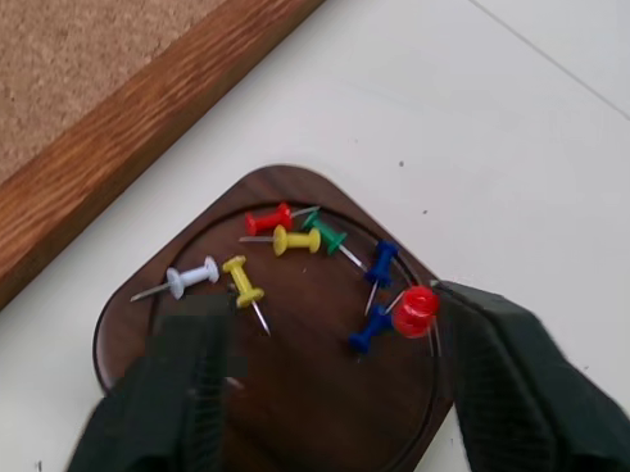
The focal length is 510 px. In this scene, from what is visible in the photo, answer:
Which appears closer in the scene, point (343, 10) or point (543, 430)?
point (543, 430)

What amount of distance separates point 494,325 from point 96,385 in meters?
0.114

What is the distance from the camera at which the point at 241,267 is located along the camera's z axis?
15.5cm

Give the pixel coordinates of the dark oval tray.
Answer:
(313,421)

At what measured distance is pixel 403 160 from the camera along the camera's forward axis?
0.646 feet

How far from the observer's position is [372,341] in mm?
158

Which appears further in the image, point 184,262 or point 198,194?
point 198,194

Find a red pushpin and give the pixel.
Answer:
[416,308]

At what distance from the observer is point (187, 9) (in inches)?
6.88

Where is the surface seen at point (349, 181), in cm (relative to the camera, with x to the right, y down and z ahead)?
(1.2, -2.0, 18.6)

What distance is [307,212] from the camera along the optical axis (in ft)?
0.550

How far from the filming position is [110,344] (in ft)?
0.433

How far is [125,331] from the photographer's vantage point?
0.442ft

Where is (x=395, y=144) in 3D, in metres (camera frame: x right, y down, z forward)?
(0.031, -0.035, 0.198)

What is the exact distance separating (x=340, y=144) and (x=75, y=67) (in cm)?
9.3

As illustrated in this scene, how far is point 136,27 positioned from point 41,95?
4.1 cm

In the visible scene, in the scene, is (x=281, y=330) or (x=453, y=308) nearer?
(x=453, y=308)

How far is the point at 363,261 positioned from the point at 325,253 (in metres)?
0.013

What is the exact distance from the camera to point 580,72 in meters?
0.255
